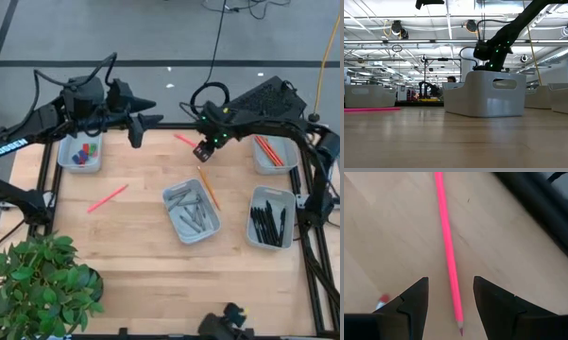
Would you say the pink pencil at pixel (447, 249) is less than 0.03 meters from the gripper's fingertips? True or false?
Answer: False.
